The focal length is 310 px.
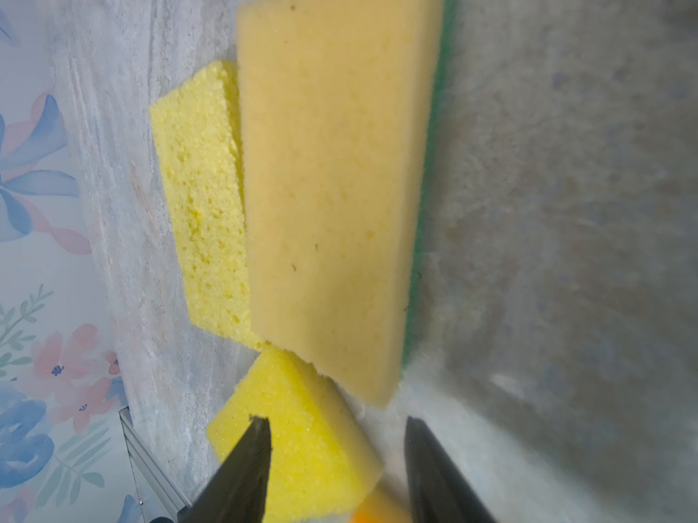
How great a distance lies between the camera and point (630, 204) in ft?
0.231

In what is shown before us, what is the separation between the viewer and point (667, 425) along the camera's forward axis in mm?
75

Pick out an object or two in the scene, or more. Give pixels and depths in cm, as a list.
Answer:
- tan sponge (334,176): 9.5 cm

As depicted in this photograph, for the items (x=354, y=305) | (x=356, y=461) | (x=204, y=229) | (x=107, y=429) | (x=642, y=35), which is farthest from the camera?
(x=107, y=429)

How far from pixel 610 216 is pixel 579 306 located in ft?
0.071

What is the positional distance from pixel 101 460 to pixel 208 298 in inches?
19.47

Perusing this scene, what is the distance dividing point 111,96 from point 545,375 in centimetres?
32.1

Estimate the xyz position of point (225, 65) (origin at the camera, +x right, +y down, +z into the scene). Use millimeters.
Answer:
(-51, -76, 125)

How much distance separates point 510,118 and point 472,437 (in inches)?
3.69

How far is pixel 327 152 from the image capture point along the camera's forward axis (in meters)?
0.094

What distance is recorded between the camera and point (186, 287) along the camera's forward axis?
0.183 meters

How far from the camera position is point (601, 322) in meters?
0.078

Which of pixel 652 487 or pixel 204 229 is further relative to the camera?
pixel 204 229

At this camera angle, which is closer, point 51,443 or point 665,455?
point 665,455

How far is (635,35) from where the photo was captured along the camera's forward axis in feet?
0.212

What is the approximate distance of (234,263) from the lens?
14.7 cm

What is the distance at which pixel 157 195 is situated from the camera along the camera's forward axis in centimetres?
22.0

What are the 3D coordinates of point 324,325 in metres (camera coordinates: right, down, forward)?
(-0.009, 0.021, 0.110)
